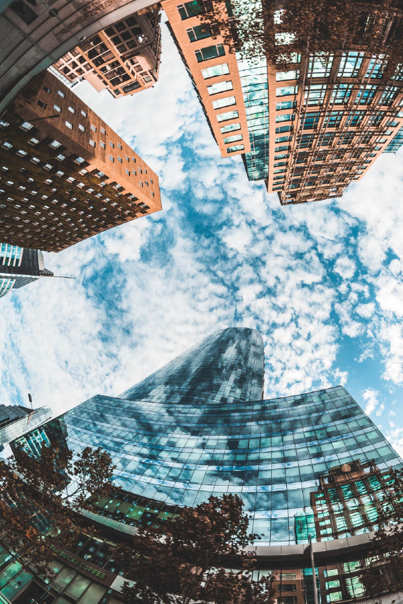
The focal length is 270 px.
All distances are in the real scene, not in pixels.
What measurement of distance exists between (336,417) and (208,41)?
45.5 metres

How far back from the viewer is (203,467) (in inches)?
1359

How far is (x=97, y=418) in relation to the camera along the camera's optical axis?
53.6 m

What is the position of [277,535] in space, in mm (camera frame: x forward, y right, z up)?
(23672, 6721, -20577)

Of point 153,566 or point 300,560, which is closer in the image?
point 153,566

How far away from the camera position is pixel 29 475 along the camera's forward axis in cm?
1944

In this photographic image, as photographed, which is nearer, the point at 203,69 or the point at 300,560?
the point at 300,560

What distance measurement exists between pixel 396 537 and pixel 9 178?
176 feet

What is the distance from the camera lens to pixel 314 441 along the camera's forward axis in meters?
33.1

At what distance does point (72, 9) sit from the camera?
1714 centimetres

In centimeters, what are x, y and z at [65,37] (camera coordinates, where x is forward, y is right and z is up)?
(1738, -880, 1715)

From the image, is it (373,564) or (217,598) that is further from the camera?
(373,564)

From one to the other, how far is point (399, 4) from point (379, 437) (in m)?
41.0

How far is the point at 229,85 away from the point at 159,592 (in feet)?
145

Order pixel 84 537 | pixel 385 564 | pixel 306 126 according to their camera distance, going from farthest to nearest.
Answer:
pixel 306 126
pixel 84 537
pixel 385 564

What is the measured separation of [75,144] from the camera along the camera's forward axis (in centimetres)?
3422

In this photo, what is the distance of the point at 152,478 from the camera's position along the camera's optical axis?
3459cm

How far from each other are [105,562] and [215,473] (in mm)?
14290

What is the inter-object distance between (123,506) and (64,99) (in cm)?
4919

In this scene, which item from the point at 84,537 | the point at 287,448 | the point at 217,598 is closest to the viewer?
the point at 217,598

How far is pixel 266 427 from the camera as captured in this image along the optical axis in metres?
39.0

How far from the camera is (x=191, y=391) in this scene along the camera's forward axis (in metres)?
73.5

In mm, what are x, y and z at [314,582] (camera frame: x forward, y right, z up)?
(17906, 7547, -18745)
